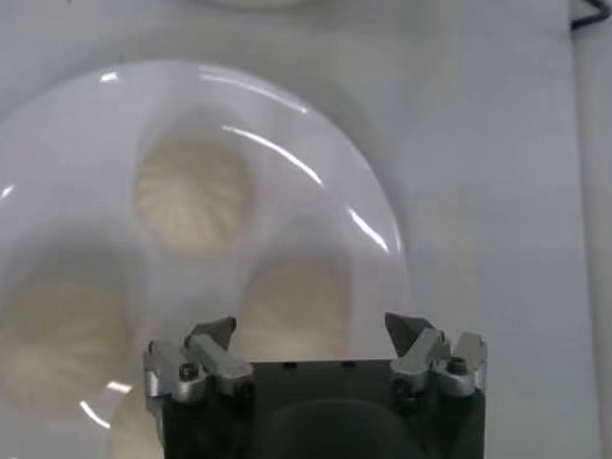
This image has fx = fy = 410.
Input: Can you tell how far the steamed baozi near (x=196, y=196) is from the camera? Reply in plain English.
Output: The steamed baozi near (x=196, y=196) is at a depth of 266 millimetres.
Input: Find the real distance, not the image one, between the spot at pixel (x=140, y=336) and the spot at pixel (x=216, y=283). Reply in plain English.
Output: Going straight from the spot at pixel (x=140, y=336) to the spot at pixel (x=216, y=283) covers 63 millimetres.
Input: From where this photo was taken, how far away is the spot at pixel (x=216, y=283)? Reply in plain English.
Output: The range from the camera to the spot at pixel (x=216, y=283) is 297 millimetres.
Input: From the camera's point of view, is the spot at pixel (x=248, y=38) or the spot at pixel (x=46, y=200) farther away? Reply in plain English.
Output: Measured from the camera, the farther of the spot at pixel (x=46, y=200) and the spot at pixel (x=248, y=38) is the spot at pixel (x=248, y=38).
